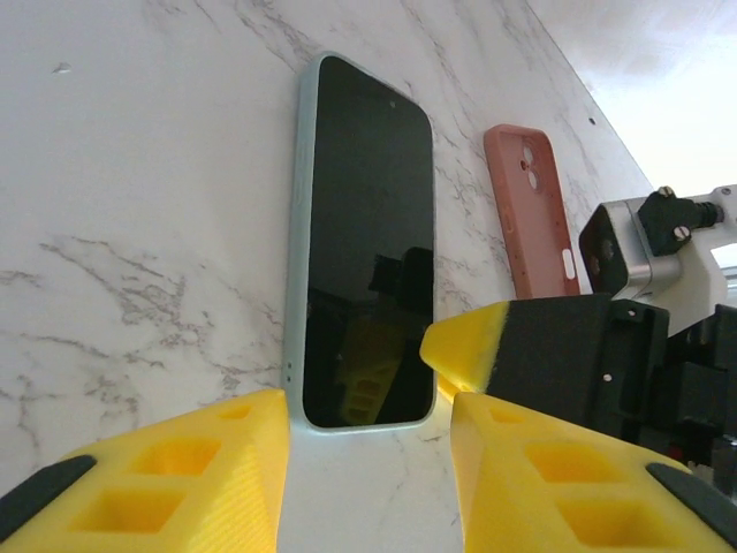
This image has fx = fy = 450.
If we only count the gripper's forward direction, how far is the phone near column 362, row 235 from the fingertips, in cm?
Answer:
9.6 cm.
